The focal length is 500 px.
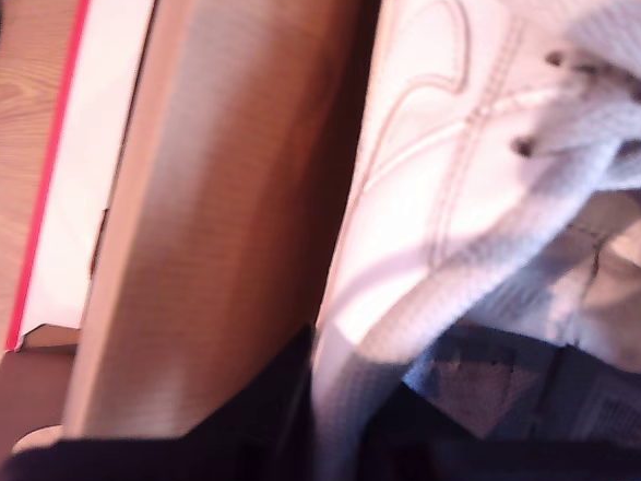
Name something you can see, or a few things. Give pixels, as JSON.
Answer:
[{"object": "shoe", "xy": [442, 156]}]

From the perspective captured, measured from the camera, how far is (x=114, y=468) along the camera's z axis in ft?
0.18

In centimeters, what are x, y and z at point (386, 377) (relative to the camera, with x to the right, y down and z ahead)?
(1.1, 2.4, 8.6)

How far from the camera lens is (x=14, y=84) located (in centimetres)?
42.5

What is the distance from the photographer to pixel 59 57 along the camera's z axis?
0.39 metres

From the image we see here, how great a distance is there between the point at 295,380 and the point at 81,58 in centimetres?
26.7

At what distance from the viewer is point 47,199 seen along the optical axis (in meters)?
0.31

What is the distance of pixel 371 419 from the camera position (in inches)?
3.40

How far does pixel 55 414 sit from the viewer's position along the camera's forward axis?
275mm

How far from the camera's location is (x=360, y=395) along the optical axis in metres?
0.09

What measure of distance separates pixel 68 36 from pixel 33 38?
0.186 ft

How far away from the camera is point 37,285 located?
33.0 cm

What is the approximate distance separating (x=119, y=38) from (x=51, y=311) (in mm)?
182

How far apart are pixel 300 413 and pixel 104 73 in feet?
0.88

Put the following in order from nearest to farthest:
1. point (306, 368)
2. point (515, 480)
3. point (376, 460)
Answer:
point (515, 480), point (376, 460), point (306, 368)

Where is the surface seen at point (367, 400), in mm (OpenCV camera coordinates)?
(8, 28, 88)

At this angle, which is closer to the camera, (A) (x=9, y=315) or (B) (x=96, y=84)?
(B) (x=96, y=84)

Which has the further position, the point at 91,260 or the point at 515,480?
the point at 91,260
